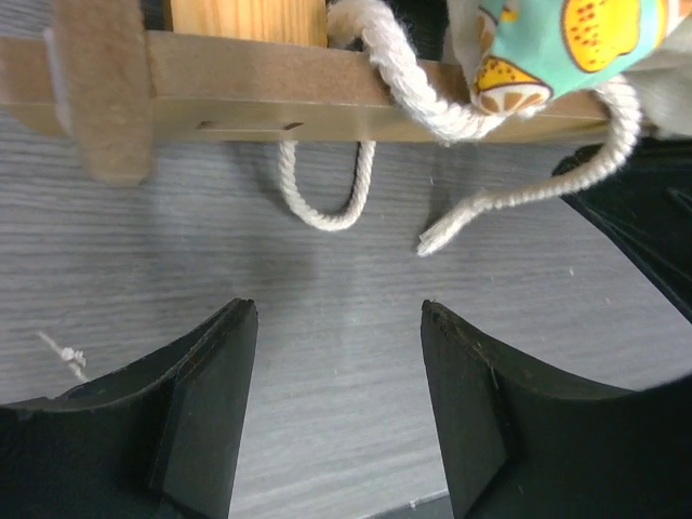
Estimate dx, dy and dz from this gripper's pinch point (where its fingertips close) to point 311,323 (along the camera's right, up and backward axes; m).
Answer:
(-0.012, -0.009, -0.039)

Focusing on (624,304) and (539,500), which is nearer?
(539,500)

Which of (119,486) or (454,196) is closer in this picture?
(119,486)

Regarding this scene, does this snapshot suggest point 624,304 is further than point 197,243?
Yes

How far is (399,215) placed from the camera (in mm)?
203

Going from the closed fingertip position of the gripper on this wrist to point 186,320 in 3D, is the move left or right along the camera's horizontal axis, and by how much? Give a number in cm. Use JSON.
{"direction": "left", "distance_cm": 5.8}

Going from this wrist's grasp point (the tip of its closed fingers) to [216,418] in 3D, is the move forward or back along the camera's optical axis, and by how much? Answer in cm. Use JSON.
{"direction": "back", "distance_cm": 4.6}

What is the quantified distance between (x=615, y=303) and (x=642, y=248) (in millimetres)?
186

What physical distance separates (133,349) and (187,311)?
23mm

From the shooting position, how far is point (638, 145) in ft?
0.444

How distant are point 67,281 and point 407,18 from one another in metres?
0.176

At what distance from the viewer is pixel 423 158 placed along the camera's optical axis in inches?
8.09

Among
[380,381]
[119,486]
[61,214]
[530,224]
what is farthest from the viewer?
[530,224]

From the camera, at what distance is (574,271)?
27.4 cm

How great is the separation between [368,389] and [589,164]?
13.6 centimetres

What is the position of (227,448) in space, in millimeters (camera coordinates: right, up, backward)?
(-32, -50, -113)

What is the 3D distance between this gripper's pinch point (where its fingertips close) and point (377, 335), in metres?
0.062

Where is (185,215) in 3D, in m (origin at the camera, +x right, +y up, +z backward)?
(-0.060, 0.017, -0.158)

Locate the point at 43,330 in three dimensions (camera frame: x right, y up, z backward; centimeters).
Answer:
(-10.2, -2.3, -14.1)

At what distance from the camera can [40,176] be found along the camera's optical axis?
0.444 ft

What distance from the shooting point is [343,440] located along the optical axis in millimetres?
204

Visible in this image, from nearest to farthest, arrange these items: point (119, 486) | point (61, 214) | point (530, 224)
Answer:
point (119, 486)
point (61, 214)
point (530, 224)

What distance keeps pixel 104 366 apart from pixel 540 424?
0.146m

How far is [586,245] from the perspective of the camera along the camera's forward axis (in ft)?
0.905

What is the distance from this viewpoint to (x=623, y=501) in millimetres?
49

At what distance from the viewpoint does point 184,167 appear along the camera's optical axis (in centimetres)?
15.5
